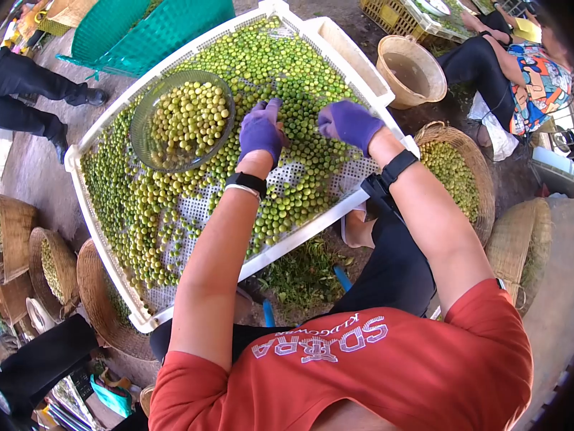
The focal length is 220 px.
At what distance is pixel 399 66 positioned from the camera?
0.655 metres

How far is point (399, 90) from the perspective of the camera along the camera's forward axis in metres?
0.629

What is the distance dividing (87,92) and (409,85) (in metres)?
1.552

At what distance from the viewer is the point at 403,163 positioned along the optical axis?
27.6cm

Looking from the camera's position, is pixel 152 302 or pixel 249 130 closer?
pixel 249 130

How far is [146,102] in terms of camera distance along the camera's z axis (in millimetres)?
400

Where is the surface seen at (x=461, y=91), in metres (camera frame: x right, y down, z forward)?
(0.949, -0.646, 0.747)

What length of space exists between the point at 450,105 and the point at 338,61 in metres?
0.821

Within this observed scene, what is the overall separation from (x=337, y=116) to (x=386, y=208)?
0.561 ft

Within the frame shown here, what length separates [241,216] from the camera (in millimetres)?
324

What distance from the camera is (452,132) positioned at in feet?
2.047

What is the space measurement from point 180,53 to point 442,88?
0.906 meters

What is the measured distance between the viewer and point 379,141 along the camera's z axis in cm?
29.9

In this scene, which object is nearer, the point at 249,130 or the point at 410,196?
the point at 410,196

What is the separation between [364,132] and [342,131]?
0.128 ft

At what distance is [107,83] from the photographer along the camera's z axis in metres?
0.739

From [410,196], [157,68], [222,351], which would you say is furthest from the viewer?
[157,68]

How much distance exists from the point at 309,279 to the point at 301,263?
68mm

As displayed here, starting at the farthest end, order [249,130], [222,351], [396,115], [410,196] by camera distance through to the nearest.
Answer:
[396,115] → [249,130] → [410,196] → [222,351]

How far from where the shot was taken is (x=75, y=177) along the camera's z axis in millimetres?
412

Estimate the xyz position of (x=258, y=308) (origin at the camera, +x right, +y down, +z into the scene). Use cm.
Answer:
(-10.7, 36.0, 79.1)

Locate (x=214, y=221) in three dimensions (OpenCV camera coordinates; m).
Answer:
(-0.103, 0.008, 0.304)

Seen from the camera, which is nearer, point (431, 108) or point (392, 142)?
point (392, 142)
